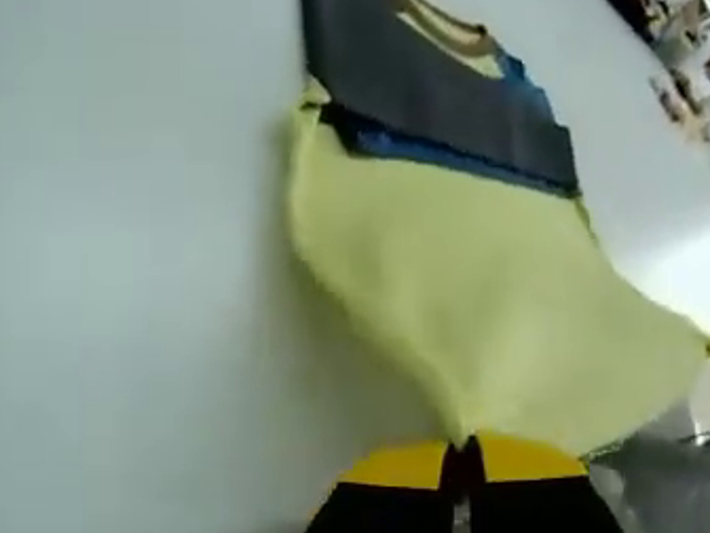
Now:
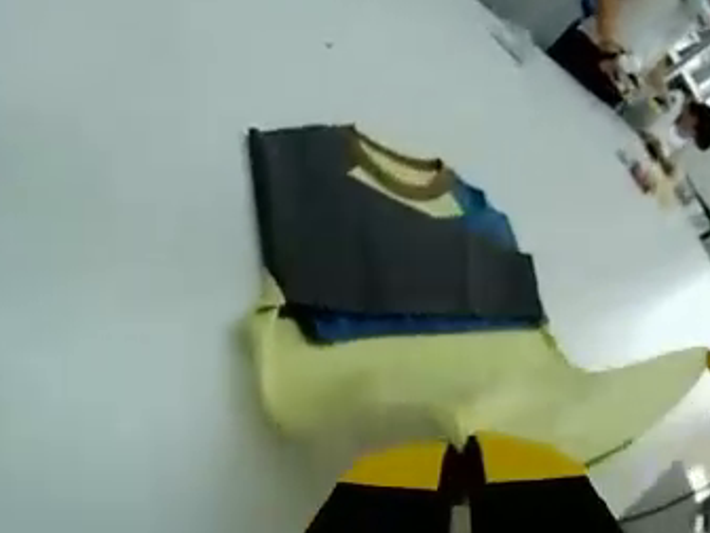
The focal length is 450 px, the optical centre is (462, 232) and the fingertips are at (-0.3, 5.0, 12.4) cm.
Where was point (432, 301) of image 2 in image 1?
[472, 141]
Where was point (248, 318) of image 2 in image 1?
[289, 115]
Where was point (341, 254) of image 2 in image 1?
[386, 79]
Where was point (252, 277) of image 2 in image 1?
[294, 81]
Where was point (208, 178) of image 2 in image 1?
[255, 1]
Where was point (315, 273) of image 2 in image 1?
[360, 88]
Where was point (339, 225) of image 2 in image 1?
[385, 52]
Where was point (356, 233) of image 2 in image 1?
[401, 63]
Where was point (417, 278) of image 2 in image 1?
[459, 117]
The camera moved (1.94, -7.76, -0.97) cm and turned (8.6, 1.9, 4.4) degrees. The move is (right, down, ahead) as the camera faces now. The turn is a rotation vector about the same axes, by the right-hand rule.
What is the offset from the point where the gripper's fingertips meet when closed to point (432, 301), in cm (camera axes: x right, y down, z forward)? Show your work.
In image 1: (472, 141)
Lens distortion: small
With the camera's turn undone = (472, 141) rotated by (-8.6, -1.9, -4.4) degrees = (453, 210)
Parallax in y = 210 - 301 = -91 px
Pixels from centre = 210 - 232 = -22 px
Depth = (focal length * move down - pixels from centre * move ahead) / parallax = (450 * (-7.76) - (-22) * (-0.97)) / (-91) = (-3492 - 21.34) / (-91) = -3513.34 / (-91) = 38.6 cm
Right of the camera = (x - centre x) * depth / focal length = (432 - 462) * 38.6 / 450 = -2.6 cm
Down from the camera = (y - centre y) * depth / focal length = (301 - 232) * 38.6 / 450 = 5.9 cm
Offset = (right, down, depth) - fingertips = (-2.6, 5.9, 38.6) - (-0.3, 5.0, 12.4) = (-2.3, 0.9, 26.2) cm
Is that point where the fingertips would close? no
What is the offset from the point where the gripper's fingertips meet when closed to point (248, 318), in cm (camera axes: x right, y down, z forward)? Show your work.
In image 1: (289, 115)
Lens distortion: too large to triangulate
Depth ≈ 25.9 cm
Right of the camera ≈ -13.6 cm
Down from the camera ≈ 5.4 cm
Offset = (right, down, depth) - fingertips = (-13.6, 5.4, 25.9) - (-0.3, 5.0, 12.4) = (-13.3, 0.4, 13.5) cm
Is that point where the fingertips would close? no
